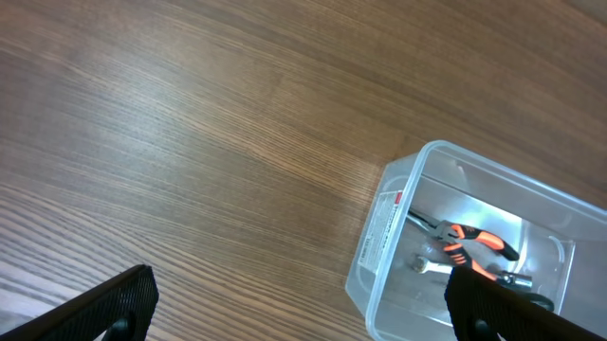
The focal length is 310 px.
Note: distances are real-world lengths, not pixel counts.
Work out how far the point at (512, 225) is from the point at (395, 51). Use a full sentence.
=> Going straight from the point at (512, 225) to the point at (395, 51) covers 27.1 cm.
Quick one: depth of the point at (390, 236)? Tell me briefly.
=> The depth of the point at (390, 236) is 26.2 cm.
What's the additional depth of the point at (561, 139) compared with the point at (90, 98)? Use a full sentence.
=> From the camera, the point at (561, 139) is more distant than the point at (90, 98) by 10.4 cm.
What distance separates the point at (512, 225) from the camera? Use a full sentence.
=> The photo places the point at (512, 225) at a depth of 39.6 cm.
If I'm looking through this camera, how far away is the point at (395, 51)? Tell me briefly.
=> The depth at the point at (395, 51) is 38.3 cm.
